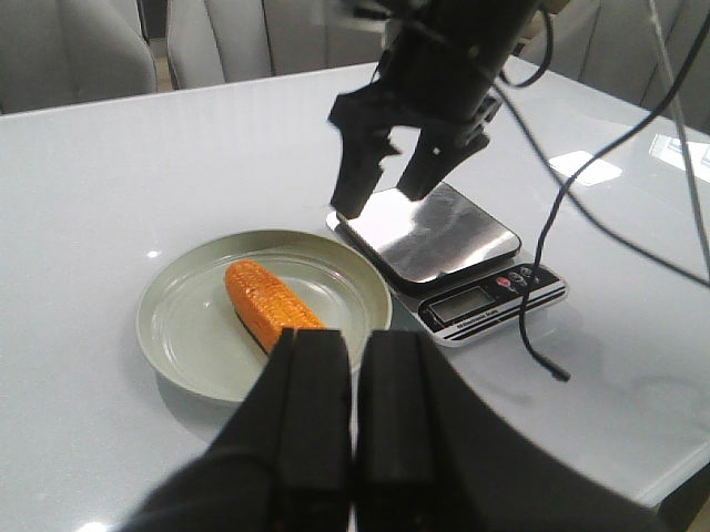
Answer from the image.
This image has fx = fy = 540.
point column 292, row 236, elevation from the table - 2.7 centimetres
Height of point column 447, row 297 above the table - 2.5 centimetres
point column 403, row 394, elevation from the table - 24.9 centimetres
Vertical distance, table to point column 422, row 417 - 25.1 centimetres
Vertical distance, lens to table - 32.4 centimetres
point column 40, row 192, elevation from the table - 0.0 centimetres
